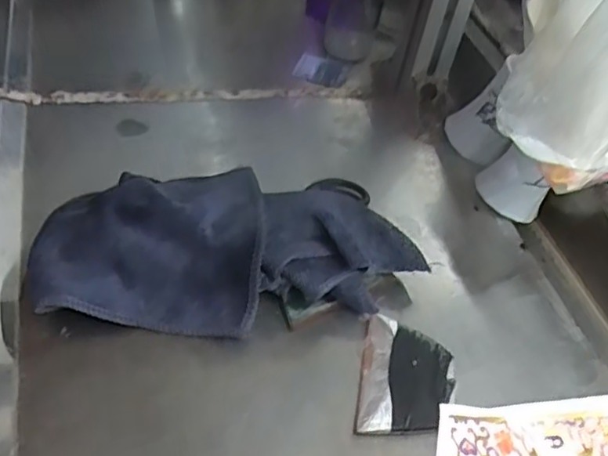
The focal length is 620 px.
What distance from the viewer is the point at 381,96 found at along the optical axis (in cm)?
61.6

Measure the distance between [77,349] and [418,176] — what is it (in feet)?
1.047

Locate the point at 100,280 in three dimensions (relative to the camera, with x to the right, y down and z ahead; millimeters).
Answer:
(-127, 33, 387)

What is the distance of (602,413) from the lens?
12.33 inches

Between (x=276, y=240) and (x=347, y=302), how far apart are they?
2.69 inches

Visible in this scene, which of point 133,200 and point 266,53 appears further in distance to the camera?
point 266,53

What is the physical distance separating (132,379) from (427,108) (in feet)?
1.245

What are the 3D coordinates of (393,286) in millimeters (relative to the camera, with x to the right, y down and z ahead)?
(65, 43, 449)

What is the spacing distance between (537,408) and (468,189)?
0.852 ft

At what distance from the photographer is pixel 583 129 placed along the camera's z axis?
0.932ft

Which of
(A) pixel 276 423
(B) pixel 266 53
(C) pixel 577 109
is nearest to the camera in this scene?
(C) pixel 577 109

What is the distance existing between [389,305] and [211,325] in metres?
0.132

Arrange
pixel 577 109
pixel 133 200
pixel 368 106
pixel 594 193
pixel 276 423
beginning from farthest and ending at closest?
1. pixel 368 106
2. pixel 594 193
3. pixel 133 200
4. pixel 276 423
5. pixel 577 109

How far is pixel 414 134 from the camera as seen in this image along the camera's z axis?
1.922 ft

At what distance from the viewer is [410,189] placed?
0.537 meters

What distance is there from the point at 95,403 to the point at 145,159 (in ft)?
0.860

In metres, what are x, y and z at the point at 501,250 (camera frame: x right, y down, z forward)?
(0.160, 0.018, 0.499)

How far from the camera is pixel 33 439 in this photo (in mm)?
333

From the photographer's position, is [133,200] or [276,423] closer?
[276,423]

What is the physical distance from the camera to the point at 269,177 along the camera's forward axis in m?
0.552

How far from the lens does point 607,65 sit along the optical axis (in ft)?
0.855

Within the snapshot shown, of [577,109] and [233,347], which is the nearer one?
[577,109]

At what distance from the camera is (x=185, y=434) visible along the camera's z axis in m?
0.342
